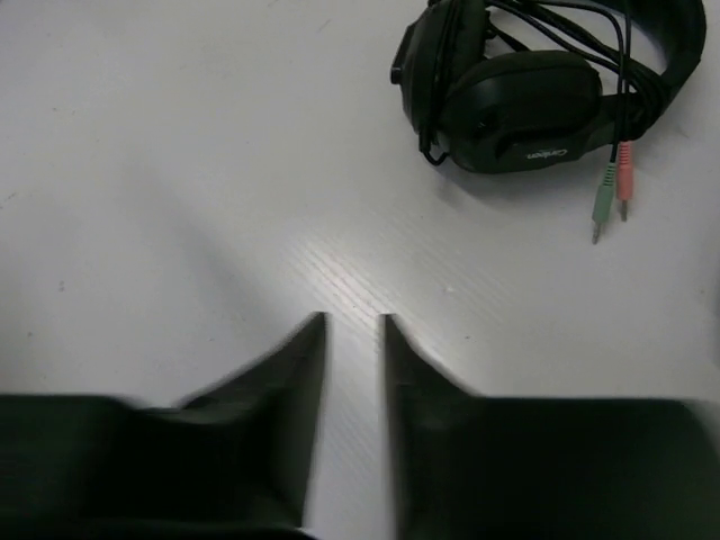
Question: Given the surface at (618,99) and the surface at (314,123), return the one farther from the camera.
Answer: The surface at (314,123) is further.

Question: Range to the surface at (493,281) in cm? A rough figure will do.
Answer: It's roughly 26 cm from the lens.

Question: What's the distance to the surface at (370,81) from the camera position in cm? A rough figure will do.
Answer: Around 34 cm.

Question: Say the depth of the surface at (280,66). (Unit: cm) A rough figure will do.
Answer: Maybe 36 cm.

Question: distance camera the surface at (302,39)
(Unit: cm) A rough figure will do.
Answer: The surface at (302,39) sits about 37 cm away.

